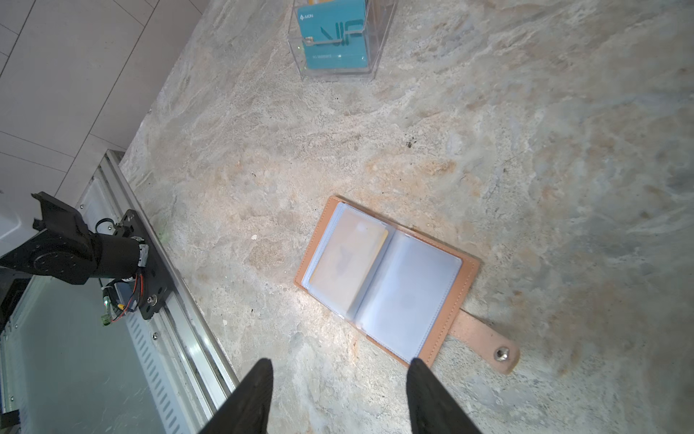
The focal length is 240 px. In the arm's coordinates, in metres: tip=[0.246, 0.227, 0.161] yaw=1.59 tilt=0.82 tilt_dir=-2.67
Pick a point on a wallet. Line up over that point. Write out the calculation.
Wallet: pixel (386, 276)
Spot straight below the gripper: (399, 332)
Error right in the image ≈ -0.008 m
Error up in the image ≈ 0.047 m
Image right, in the arm's axes = (cos(yaw), sin(yaw)) = (cos(1.59), sin(1.59)) = (-0.019, 1.000)
Image up, in the arm's axes = (-sin(yaw), cos(yaw)) = (-1.000, -0.019)
Move = error right * image right + error up * image up = -0.008 * (-0.019, 1.000) + 0.047 * (-1.000, -0.019) = (-0.047, -0.009) m
Target = tip + move = (0.246, 0.227) + (-0.047, -0.009) = (0.199, 0.218) m
Length of the move = sqrt((-0.047)^2 + (-0.009)^2) = 0.048 m
Already lined up (within 0.02 m)? 0.048 >= 0.02, so no
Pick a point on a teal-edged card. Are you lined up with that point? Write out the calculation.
Teal-edged card: pixel (329, 21)
Spot straight below the gripper: (399, 332)
Error right in the image ≈ -0.047 m
Error up in the image ≈ 0.308 m
Image right, in the arm's axes = (cos(yaw), sin(yaw)) = (cos(1.59), sin(1.59)) = (-0.019, 1.000)
Image up, in the arm's axes = (-sin(yaw), cos(yaw)) = (-1.000, -0.019)
Move = error right * image right + error up * image up = -0.047 * (-0.019, 1.000) + 0.308 * (-1.000, -0.019) = (-0.307, -0.053) m
Target = tip + move = (0.246, 0.227) + (-0.307, -0.053) = (-0.061, 0.174) m
Length of the move = sqrt((-0.307)^2 + (-0.053)^2) = 0.312 m
Lined up (within 0.02 m)? 0.312 >= 0.02, so no
